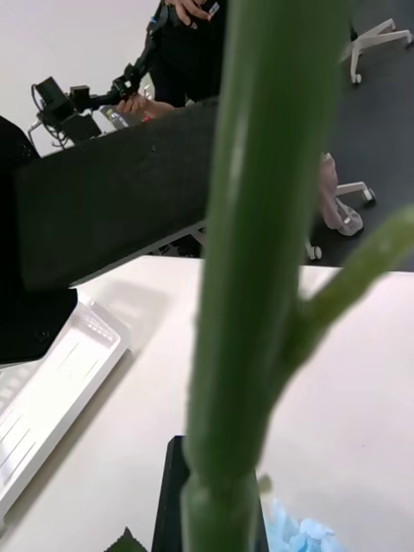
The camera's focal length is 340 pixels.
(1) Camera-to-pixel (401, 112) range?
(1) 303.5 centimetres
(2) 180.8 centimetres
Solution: 2
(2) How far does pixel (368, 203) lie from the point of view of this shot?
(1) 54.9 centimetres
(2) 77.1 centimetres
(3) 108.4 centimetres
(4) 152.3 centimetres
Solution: 4
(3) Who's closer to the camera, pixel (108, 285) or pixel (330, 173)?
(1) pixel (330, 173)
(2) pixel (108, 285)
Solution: 2
